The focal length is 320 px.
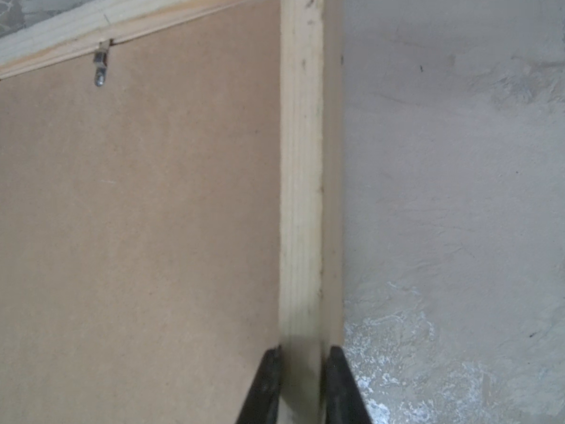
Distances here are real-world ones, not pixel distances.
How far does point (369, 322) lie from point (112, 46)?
238mm

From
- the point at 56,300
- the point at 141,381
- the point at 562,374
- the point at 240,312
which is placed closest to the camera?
the point at 240,312

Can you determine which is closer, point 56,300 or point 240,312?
point 240,312

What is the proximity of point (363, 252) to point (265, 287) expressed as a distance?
0.151 meters

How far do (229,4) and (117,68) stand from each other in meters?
0.065

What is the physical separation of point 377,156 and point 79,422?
235mm

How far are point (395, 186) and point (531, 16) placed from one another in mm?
166

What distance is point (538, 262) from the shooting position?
23.6 centimetres

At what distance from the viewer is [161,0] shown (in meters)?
0.132

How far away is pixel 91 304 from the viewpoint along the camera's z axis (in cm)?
16.1

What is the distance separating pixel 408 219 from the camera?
0.249 m

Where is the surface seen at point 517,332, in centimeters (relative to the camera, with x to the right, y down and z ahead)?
(18.0, 8.6, 23.9)

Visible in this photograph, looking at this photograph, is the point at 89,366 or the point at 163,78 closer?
the point at 163,78

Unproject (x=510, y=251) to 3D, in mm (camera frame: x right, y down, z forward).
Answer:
(177, 29, 238)

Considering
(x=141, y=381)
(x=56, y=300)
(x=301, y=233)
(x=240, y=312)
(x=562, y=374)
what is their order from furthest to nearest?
(x=562, y=374)
(x=56, y=300)
(x=141, y=381)
(x=240, y=312)
(x=301, y=233)

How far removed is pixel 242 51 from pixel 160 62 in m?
0.042

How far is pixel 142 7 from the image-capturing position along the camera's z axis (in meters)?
0.136

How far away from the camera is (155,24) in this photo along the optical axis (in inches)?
5.50

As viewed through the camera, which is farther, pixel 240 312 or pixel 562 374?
pixel 562 374

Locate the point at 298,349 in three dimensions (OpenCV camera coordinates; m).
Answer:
(0.005, 0.038, 0.099)

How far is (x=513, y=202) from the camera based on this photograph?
0.777ft

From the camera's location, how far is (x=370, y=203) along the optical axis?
253mm

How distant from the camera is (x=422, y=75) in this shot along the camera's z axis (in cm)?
24.5
